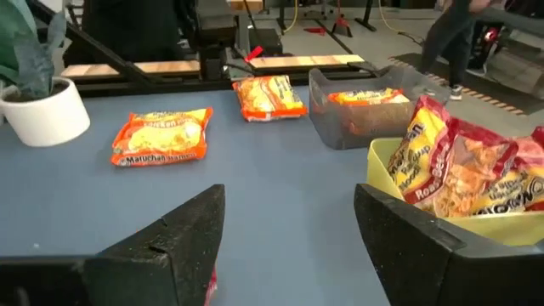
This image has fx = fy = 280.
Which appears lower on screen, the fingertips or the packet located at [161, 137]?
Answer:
the fingertips
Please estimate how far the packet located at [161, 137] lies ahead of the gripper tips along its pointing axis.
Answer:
27.6 centimeters
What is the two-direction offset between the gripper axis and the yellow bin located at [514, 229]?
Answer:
23.1 centimeters right, 11.3 centimeters down
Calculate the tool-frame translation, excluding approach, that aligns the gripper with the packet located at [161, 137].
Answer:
16.5 centimeters left, 6.2 centimeters down
